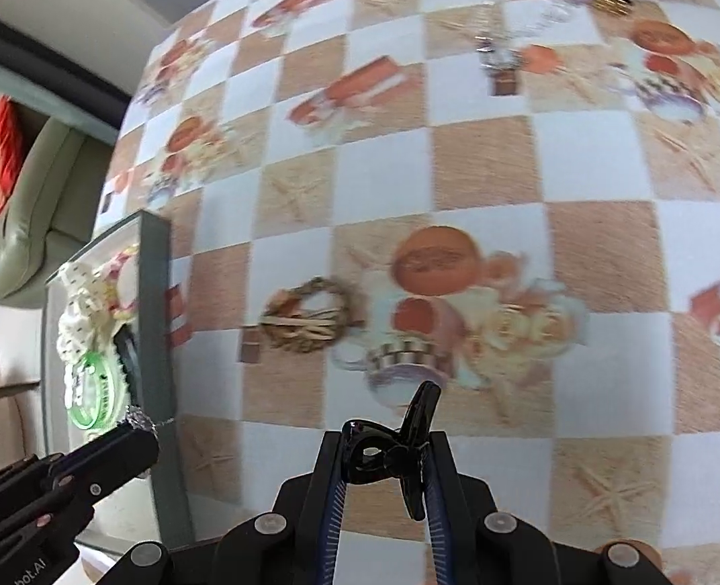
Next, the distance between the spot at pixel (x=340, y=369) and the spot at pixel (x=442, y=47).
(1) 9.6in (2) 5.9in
1
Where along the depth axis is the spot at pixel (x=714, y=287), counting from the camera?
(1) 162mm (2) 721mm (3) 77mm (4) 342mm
1
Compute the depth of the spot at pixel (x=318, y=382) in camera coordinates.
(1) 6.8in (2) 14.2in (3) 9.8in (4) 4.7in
3
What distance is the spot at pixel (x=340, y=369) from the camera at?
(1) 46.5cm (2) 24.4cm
2
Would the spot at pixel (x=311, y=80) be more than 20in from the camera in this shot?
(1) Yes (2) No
2
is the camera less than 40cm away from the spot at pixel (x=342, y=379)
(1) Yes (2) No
1
